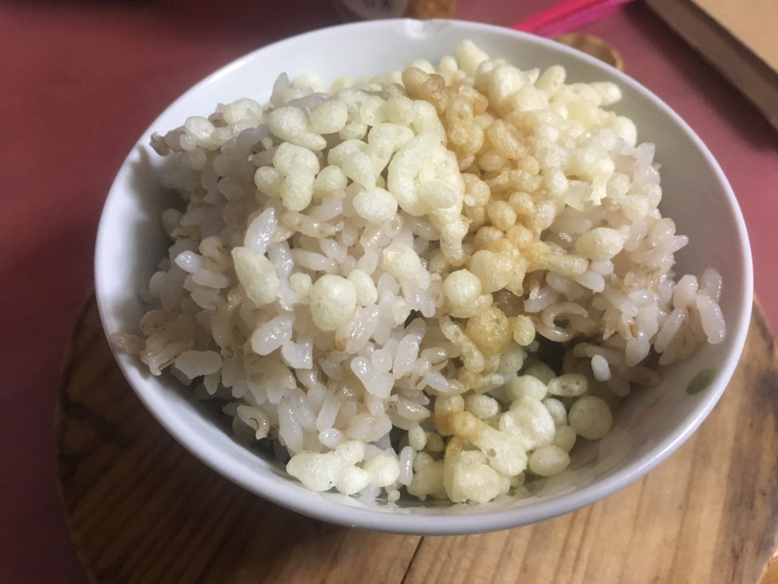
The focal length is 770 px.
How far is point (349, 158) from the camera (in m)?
0.128
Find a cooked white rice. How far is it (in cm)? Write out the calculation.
Pixel: (418, 275)
Endpoints: (152, 279), (717, 275)
Span in the image = sqrt((717 - 152)^2 + (279 - 275)^2) = 565 px
Actual span: about 10.0 cm
Depth = focal length * actual span / span in the image = 770 * 10.0 / 565 = 13.6 cm
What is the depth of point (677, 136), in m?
0.162
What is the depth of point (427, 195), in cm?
12.9
